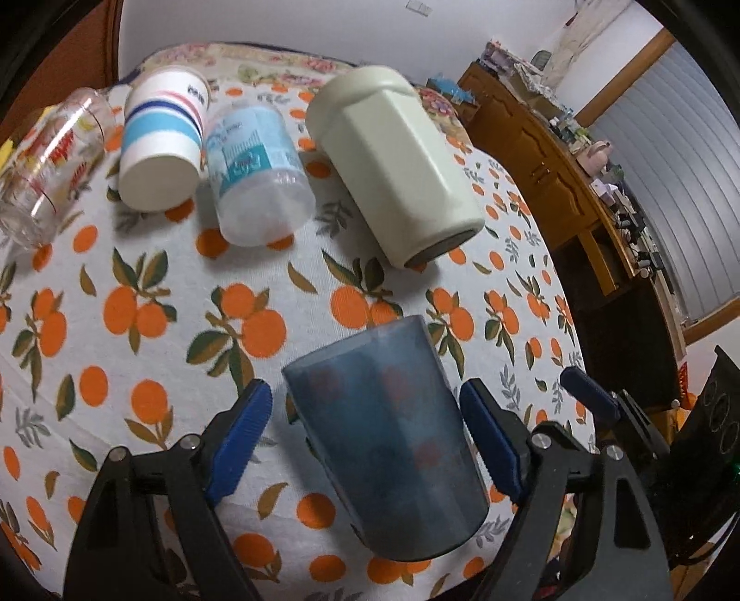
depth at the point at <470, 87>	1527 mm
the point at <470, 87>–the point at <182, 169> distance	2260 mm
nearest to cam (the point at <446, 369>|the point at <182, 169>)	The point at <182, 169>
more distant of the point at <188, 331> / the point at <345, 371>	The point at <188, 331>
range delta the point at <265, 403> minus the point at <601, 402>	-37 mm
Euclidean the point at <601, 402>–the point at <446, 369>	123 mm
